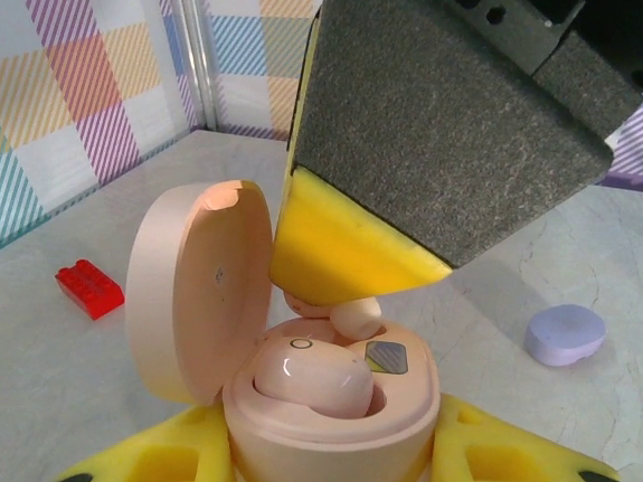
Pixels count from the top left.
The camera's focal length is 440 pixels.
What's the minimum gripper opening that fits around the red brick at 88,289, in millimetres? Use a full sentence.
The red brick at 88,289 has a width of 34 mm.
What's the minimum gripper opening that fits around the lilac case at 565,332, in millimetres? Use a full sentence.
The lilac case at 565,332 has a width of 43 mm.
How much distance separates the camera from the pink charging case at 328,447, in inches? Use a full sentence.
The pink charging case at 328,447 lies at roughly 2.4 in from the camera.
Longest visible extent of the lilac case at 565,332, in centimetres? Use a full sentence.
Measured end to end, the lilac case at 565,332 is approximately 6.1 cm.
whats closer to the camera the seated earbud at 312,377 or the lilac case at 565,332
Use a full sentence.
Between the seated earbud at 312,377 and the lilac case at 565,332, the lens is nearest to the seated earbud.
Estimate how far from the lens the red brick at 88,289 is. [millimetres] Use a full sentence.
In camera coordinates, the red brick at 88,289 has a depth of 385 mm.
